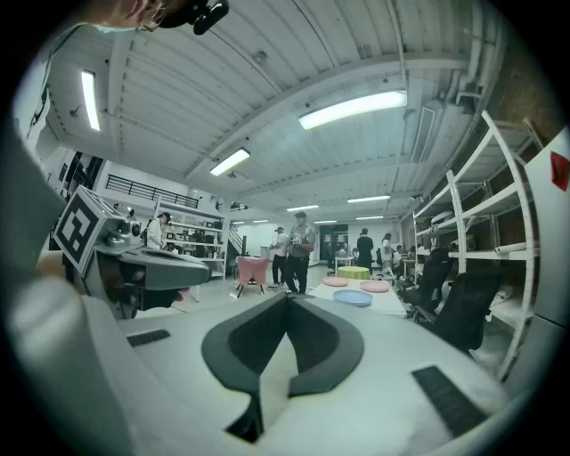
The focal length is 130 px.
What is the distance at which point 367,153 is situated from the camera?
87.21 inches

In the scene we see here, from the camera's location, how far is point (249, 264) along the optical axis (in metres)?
2.54

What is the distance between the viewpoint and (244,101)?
1382mm

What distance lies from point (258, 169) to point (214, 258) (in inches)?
108.94

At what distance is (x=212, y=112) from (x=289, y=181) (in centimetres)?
241.9

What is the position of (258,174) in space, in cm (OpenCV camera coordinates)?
(-69.9, -134.6, 339.9)

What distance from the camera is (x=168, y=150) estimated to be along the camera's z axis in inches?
86.91

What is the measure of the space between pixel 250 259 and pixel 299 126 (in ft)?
8.29

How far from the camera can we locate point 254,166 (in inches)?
119.50

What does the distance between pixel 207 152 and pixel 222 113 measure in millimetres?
975

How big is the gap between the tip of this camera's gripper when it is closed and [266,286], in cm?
377.0

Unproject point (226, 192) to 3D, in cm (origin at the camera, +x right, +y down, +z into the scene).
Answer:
(-208.3, -114.2, 449.9)

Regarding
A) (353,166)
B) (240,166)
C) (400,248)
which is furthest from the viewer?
(400,248)

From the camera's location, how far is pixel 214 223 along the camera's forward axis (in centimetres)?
368.6

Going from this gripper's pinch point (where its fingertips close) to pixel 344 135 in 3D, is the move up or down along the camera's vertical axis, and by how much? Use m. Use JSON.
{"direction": "up", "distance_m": 1.545}

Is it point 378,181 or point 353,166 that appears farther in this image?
point 378,181

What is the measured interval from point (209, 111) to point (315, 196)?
3.96m

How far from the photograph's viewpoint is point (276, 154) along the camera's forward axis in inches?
101.57

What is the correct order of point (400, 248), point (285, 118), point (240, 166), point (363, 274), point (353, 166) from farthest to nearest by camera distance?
point (400, 248), point (240, 166), point (353, 166), point (363, 274), point (285, 118)

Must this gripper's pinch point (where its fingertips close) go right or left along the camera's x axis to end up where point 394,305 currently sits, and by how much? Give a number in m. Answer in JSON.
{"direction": "right", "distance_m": 0.645}

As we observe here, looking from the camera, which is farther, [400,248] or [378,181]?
[400,248]

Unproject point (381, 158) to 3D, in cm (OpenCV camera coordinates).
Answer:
(195.7, -133.7, 221.9)

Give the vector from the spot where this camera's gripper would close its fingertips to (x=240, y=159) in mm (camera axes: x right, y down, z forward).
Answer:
(-785, -1196, 2055)

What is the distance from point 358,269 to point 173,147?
14.954ft

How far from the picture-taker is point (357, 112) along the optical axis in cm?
109.0

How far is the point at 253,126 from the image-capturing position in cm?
171.5

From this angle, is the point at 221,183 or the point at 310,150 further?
the point at 221,183
